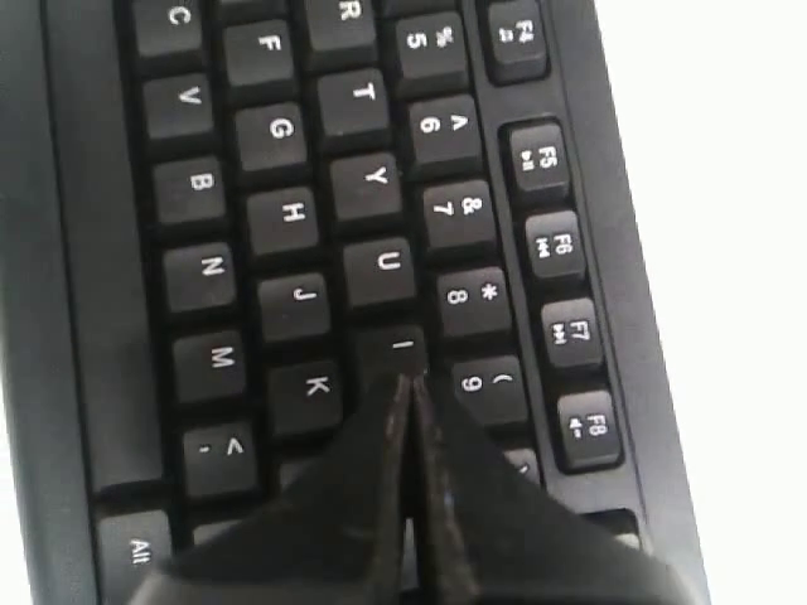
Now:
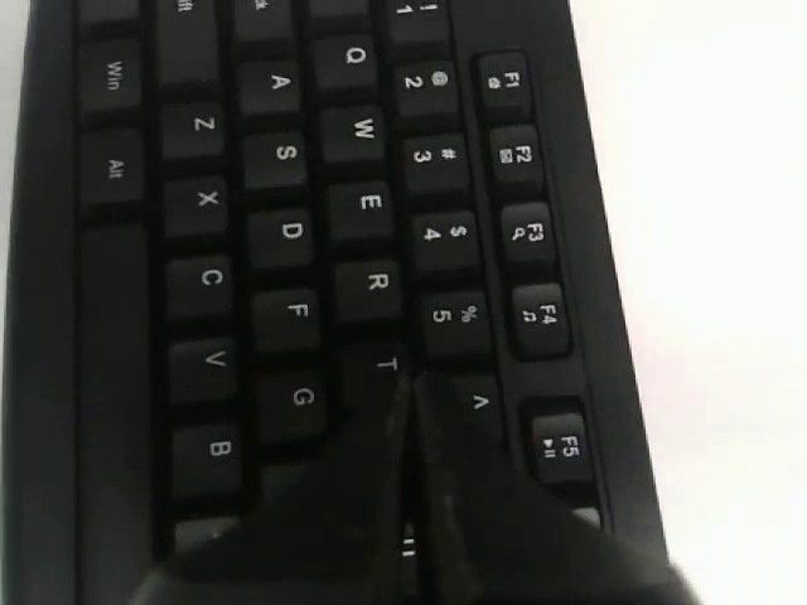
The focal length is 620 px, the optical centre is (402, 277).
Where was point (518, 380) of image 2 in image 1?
[496, 105]
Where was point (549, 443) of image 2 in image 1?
[527, 157]
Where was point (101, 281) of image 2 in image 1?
[70, 30]
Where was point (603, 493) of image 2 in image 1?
[582, 202]
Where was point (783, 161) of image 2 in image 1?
out of view
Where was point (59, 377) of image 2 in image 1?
[37, 128]
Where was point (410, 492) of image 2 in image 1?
on the gripper
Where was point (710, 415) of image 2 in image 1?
[688, 148]
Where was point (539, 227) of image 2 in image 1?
out of view
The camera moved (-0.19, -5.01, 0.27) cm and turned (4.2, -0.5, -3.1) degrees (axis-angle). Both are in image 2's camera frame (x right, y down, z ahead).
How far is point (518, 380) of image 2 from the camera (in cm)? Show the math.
Same point in image 1: (496, 105)
Lens distortion: small
Corrected for the turn = (496, 105) rotated by (-4.2, 0.5, 3.1) degrees = (508, 158)
Disparity in y = 158 - 380 = -222 px
Pixels from centre = 158 - 277 = -119 px
Depth = (focal length * move down - pixels from centre * move ahead) / disparity = (620 * (-5.01) - (-119) * 0.27) / (-222) = (-3106.2 - (-32.13)) / (-222) = -3074.07 / (-222) = 13.8 cm
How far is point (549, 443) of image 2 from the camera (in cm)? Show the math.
Same point in image 1: (527, 157)
Lens distortion: small
Corrected for the turn = (527, 157) rotated by (-4.2, 0.5, 3.1) degrees = (536, 210)
Disparity in y = 210 - 443 = -233 px
Pixels from centre = 210 - 277 = -67 px
Depth = (focal length * move down - pixels from centre * move ahead) / disparity = (620 * (-5.01) - (-67) * 0.27) / (-233) = (-3106.2 - (-18.09)) / (-233) = -3088.11 / (-233) = 13.3 cm
